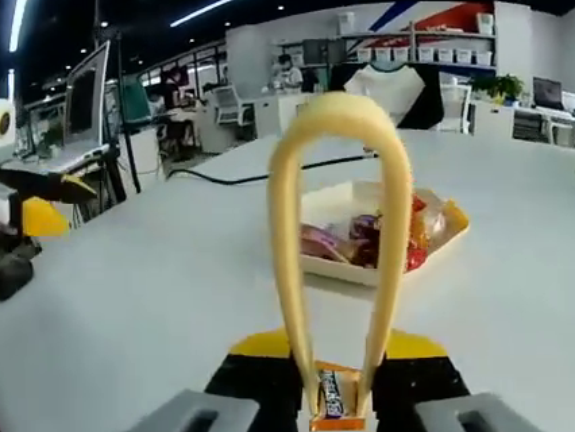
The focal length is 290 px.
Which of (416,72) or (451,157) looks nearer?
(451,157)

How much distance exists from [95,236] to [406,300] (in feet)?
1.607

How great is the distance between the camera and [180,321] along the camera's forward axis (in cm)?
24.0

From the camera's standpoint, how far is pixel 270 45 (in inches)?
197.59

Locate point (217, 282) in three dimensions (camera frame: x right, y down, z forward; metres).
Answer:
(-0.075, 0.070, 0.289)

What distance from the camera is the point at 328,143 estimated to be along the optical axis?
78.9 centimetres

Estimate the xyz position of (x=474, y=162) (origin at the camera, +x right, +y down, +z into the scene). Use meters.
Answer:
(0.413, -0.118, 0.527)

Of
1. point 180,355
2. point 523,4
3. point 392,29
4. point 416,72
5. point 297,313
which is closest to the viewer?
point 297,313

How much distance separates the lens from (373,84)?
1000 mm

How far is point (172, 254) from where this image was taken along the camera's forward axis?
0.348m

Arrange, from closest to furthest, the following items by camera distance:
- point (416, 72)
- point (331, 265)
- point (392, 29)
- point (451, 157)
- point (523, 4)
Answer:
1. point (331, 265)
2. point (451, 157)
3. point (416, 72)
4. point (523, 4)
5. point (392, 29)

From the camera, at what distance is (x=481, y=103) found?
1.960 meters

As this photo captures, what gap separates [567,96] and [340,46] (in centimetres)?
309.8

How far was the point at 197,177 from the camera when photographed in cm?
63.8

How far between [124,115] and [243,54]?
4507 millimetres

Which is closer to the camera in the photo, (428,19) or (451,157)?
(451,157)

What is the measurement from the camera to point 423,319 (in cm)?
20.2

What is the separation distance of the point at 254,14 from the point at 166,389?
6083 mm

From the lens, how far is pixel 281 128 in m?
3.234

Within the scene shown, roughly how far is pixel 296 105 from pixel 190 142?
179.9 cm

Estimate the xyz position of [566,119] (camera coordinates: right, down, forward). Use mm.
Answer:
(2364, -832, 1449)

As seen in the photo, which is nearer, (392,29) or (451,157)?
(451,157)

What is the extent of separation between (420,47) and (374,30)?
38.01 inches
